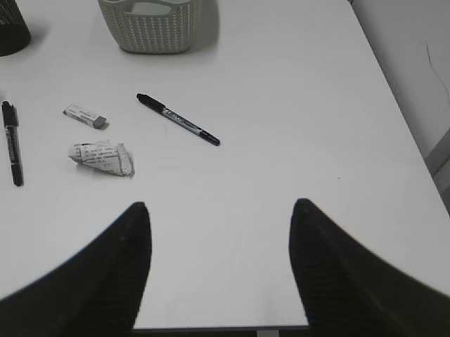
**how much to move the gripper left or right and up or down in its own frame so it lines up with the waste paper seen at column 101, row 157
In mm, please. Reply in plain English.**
Move 131 mm left and 89 mm down.

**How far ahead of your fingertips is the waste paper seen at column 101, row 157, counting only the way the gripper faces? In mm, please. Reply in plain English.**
Approx. 254 mm.

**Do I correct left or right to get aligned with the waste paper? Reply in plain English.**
For the waste paper, it's left.

